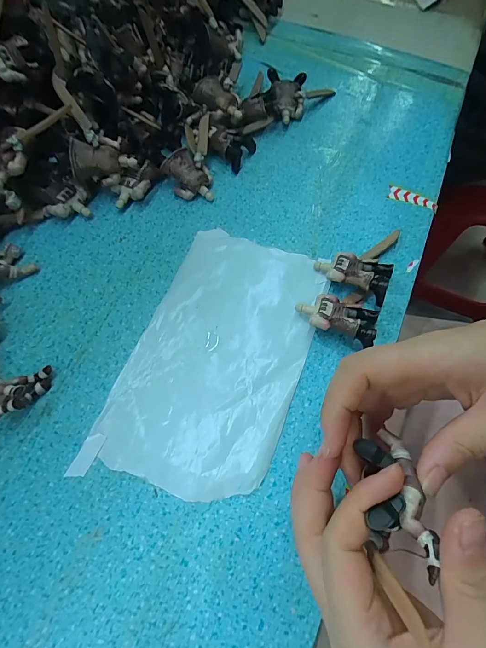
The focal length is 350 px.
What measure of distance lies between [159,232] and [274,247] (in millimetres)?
99

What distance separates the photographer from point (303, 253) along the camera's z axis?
29.0 centimetres

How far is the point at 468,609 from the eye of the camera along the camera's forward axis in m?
0.12

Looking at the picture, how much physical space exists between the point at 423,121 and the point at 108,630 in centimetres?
48.7

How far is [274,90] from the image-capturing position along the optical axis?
1.137ft

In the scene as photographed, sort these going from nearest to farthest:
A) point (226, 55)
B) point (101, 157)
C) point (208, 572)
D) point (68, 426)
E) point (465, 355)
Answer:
point (465, 355) → point (208, 572) → point (68, 426) → point (101, 157) → point (226, 55)

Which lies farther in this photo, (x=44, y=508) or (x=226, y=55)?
(x=226, y=55)

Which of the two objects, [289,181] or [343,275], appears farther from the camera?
[289,181]

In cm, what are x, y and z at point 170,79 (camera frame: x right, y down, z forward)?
(-6.6, -22.7, 32.8)

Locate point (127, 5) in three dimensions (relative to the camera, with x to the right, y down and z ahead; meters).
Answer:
(-0.118, -0.330, 0.372)

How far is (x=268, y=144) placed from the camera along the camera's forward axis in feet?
1.11

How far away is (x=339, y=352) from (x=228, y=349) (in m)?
0.08

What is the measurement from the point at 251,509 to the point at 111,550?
85 mm

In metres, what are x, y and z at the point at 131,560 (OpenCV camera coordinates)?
(-0.064, 0.140, 0.206)

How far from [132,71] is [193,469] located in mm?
331

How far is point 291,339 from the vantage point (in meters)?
0.26

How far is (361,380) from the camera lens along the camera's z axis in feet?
0.50

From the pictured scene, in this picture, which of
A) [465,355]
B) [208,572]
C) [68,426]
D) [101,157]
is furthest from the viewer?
[101,157]

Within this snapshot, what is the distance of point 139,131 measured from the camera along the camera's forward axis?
1.041ft

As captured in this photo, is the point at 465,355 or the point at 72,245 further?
the point at 72,245

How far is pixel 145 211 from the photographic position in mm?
308

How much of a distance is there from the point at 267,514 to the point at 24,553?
0.470 feet

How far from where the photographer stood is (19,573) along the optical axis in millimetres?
205
